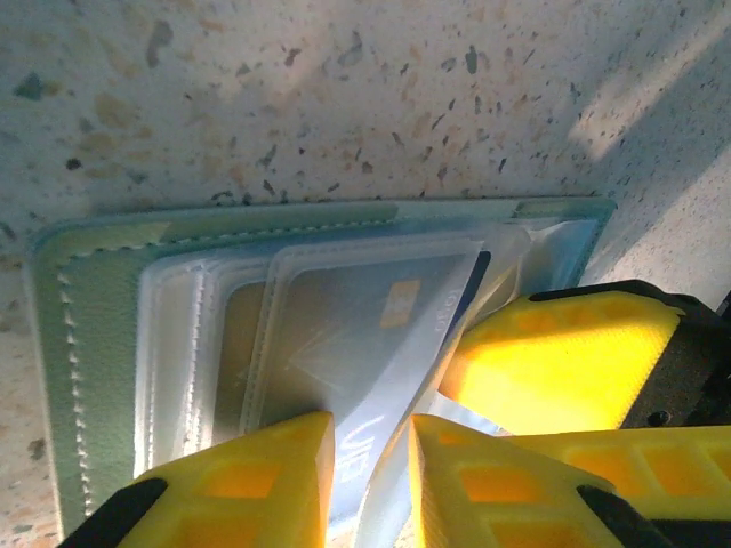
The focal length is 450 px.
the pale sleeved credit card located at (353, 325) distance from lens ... 0.093 m
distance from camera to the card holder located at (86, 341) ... 0.063 m
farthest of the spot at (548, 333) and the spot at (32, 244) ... the spot at (548, 333)
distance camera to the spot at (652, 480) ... 0.077 m
